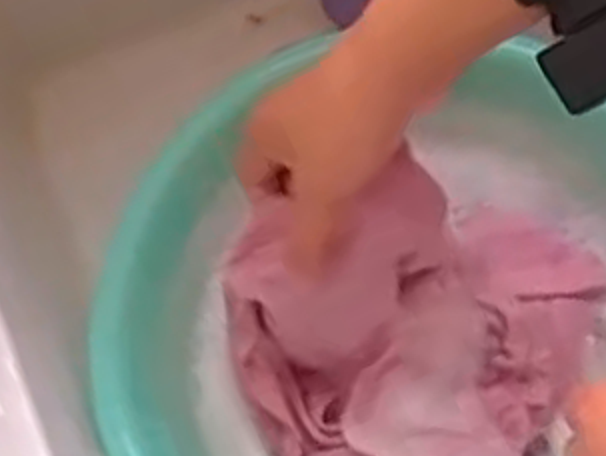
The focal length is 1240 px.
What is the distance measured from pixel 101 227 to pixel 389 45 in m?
0.44

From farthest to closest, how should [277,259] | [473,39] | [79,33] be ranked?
[79,33] > [277,259] > [473,39]

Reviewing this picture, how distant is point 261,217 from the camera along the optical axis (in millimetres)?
630

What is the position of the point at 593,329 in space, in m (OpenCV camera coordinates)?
(0.155, 0.054, 0.651)

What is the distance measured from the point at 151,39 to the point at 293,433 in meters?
0.28

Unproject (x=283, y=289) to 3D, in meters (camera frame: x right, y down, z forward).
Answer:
(-0.010, 0.030, 0.620)

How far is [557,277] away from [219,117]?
201 millimetres

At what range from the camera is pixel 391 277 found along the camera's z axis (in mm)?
616

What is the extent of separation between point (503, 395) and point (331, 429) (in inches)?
3.74

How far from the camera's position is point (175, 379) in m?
0.65

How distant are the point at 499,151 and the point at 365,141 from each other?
0.18 metres

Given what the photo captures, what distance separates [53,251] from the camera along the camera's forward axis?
2.944 feet

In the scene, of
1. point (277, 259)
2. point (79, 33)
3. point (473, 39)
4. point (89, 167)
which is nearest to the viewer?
point (473, 39)

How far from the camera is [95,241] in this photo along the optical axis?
908mm

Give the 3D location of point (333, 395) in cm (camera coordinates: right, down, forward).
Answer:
(1.6, 9.0, 66.7)

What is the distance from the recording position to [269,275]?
2.039 ft

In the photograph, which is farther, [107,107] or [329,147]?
[107,107]

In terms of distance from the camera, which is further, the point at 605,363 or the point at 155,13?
the point at 155,13

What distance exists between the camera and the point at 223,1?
79.2 cm

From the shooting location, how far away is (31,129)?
0.81 metres

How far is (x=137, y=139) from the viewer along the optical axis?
85.7 centimetres

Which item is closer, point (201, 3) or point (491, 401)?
point (491, 401)

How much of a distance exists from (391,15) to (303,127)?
2.30 inches
